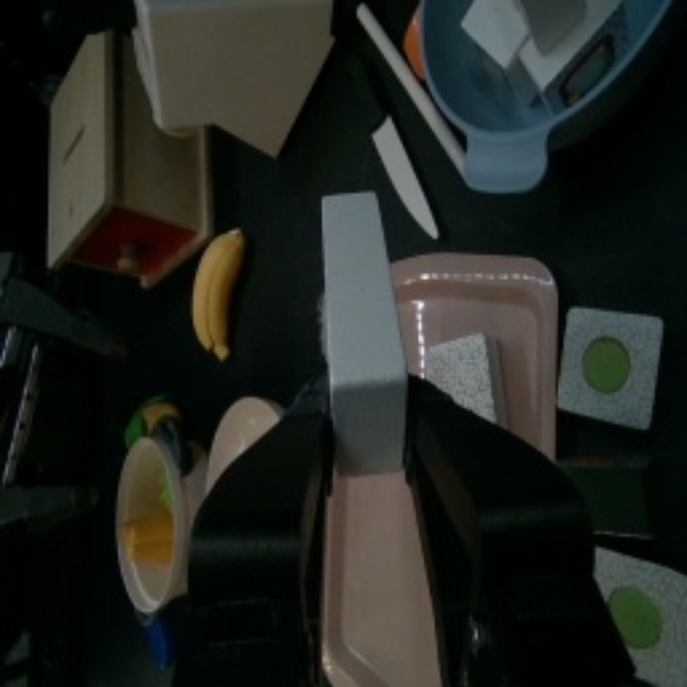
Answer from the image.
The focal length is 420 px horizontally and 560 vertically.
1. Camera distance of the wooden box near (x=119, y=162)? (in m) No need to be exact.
0.38
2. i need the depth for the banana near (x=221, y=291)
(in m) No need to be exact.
0.39
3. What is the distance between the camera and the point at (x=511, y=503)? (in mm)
75
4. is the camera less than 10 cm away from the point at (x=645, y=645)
no
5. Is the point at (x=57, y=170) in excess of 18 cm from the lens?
yes
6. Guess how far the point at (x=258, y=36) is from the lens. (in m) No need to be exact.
0.29
